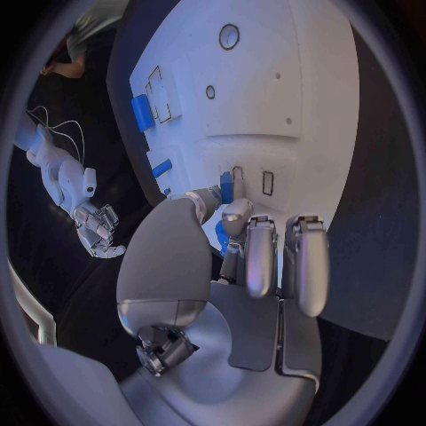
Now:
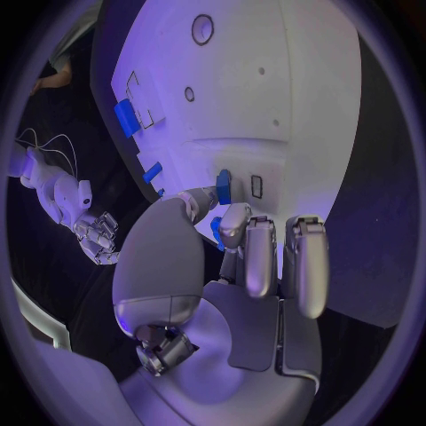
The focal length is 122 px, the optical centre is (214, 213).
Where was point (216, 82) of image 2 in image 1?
[237, 83]
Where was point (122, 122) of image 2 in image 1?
[138, 115]
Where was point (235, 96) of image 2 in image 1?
[253, 96]
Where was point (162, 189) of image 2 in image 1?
[169, 189]
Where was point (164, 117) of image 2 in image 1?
[181, 114]
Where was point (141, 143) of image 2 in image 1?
[152, 141]
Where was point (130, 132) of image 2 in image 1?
[143, 127]
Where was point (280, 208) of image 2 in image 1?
[287, 206]
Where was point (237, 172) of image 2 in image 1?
[249, 168]
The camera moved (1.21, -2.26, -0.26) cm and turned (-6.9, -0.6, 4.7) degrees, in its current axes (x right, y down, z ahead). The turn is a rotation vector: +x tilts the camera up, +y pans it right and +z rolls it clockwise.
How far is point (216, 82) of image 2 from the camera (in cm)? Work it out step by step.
Match in image 1: (237, 83)
Lens distortion: too large to triangulate
Depth by eye ≈ 7.6 cm
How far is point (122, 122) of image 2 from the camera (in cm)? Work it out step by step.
Match in image 1: (138, 115)
Lens distortion: too large to triangulate
Depth by eye ≈ 15.6 cm
